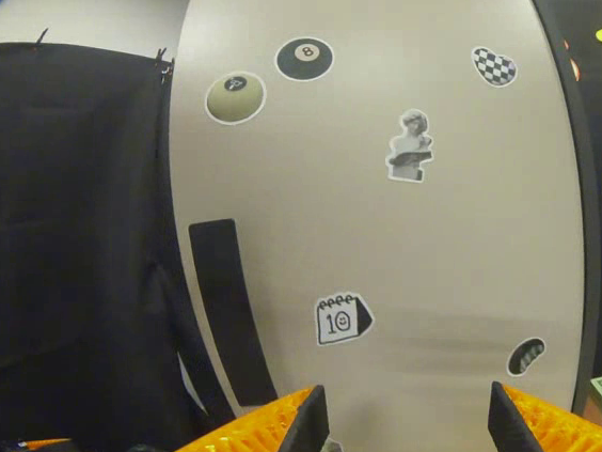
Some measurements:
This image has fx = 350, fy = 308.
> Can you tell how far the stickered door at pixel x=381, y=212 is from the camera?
23.4cm
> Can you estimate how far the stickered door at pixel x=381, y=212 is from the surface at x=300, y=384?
15.7cm
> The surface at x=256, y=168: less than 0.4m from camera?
yes
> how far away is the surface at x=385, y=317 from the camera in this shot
23.5cm
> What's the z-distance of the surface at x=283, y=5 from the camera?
23.0cm
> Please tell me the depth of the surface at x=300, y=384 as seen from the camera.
23.2cm
